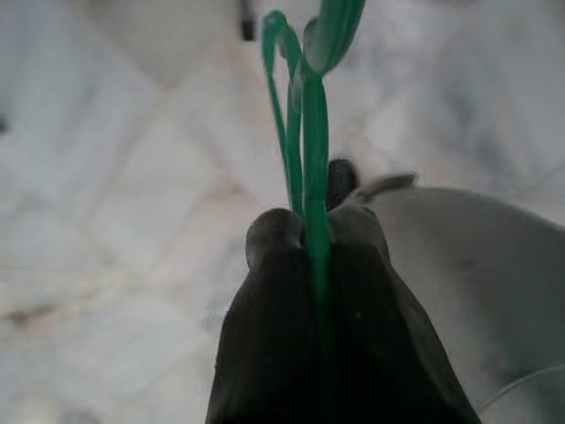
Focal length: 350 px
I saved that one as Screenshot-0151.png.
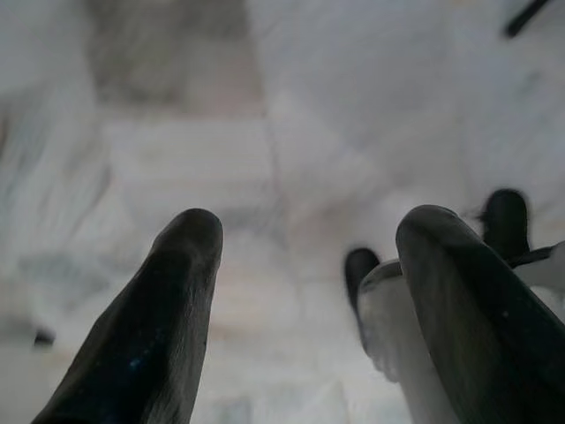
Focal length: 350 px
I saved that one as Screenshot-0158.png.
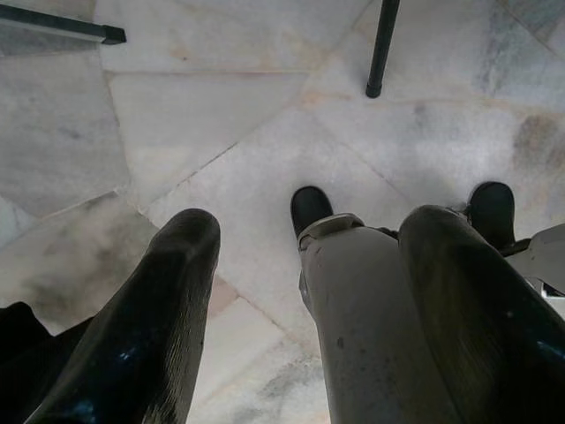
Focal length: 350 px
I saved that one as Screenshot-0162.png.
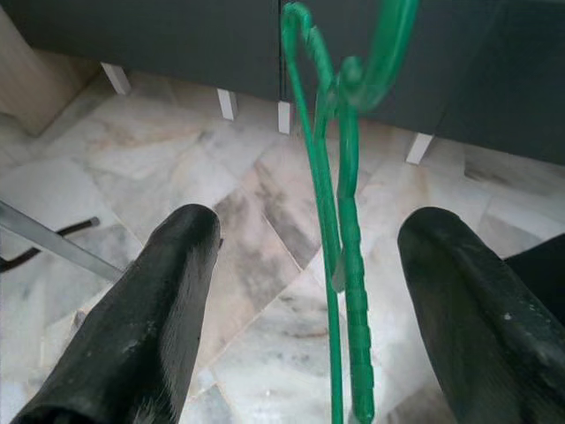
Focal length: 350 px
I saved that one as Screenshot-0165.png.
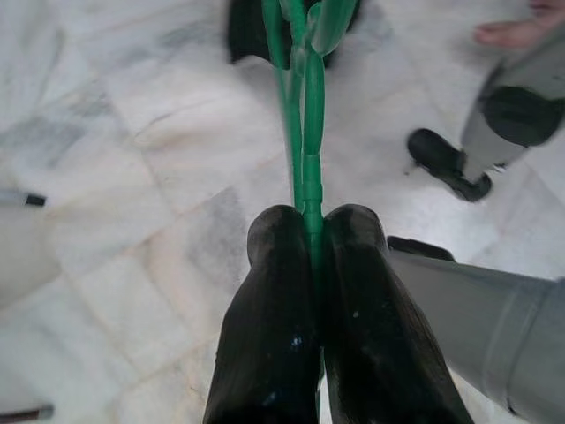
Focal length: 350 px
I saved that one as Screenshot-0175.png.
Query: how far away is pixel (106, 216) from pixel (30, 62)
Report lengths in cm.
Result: Roughly 38.6 cm in a straight line.
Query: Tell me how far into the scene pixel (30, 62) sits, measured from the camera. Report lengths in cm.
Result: Approximately 76.6 cm.
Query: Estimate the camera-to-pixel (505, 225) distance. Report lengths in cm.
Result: Roughly 74.0 cm.
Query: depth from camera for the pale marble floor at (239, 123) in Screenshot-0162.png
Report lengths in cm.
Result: 58.3 cm.
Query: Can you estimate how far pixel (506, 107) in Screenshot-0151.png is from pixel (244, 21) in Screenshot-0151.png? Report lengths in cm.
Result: Around 44.7 cm.
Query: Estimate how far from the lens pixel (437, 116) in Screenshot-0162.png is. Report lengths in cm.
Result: I'd say 57.0 cm.
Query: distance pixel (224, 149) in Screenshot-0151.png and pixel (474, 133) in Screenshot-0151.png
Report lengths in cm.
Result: Straight line: 41.7 cm.
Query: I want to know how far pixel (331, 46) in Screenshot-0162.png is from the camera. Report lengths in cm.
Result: It's 56.0 cm away.
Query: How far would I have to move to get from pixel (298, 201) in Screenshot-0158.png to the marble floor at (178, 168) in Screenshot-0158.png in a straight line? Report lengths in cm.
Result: They're about 22.0 cm apart.
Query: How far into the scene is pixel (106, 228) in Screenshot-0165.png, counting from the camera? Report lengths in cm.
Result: 91.4 cm from the camera.
